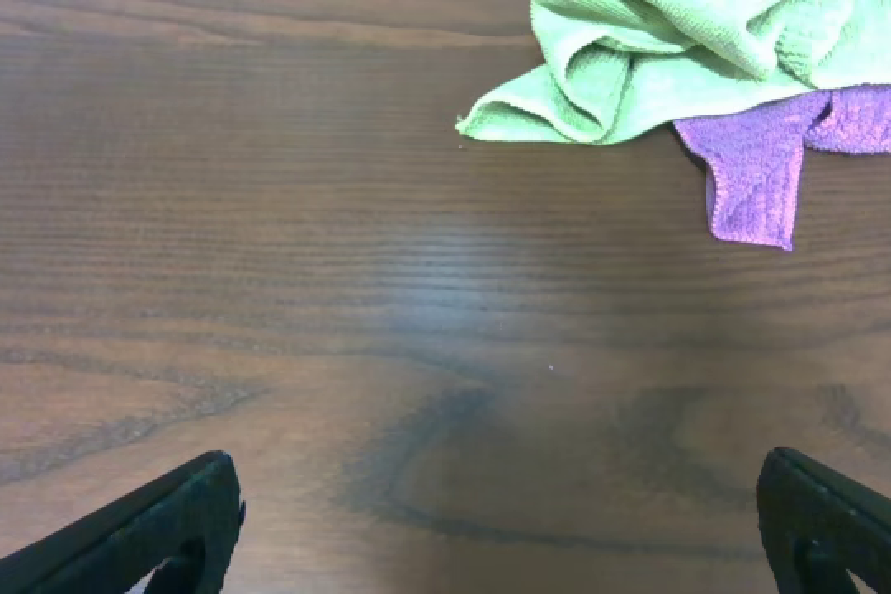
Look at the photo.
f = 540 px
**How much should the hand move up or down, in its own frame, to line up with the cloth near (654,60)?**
up 2.7 inches

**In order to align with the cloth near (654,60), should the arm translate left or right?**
right

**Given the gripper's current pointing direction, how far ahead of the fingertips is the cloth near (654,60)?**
8.0 inches

